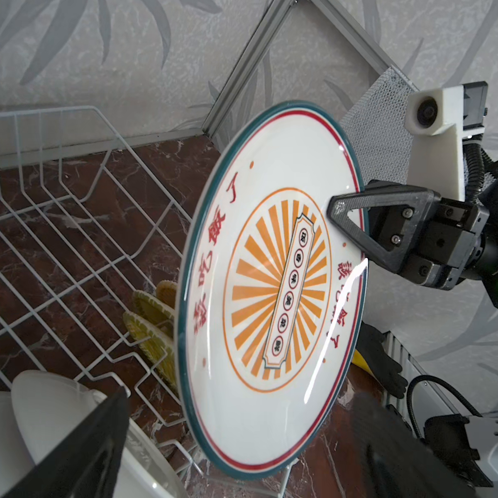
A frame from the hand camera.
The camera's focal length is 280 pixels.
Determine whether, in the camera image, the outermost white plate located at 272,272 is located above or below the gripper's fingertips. In the camera image, the outermost white plate located at 272,272 is above the gripper's fingertips.
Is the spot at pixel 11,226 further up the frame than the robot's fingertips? Yes.
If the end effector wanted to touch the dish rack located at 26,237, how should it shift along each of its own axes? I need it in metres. The fingertips will meet the dish rack located at 26,237 after a gripper-frame move of 0.268 m to the left, 0.060 m down and 0.257 m forward.
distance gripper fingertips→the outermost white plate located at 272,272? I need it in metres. I estimate 0.085 m.
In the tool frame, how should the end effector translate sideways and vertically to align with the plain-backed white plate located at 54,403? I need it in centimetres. It's 11.5 cm to the left and 7.1 cm down.
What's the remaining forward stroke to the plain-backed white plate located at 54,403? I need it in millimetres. 52 mm in the pointing direction.
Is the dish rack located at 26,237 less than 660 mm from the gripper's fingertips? Yes.
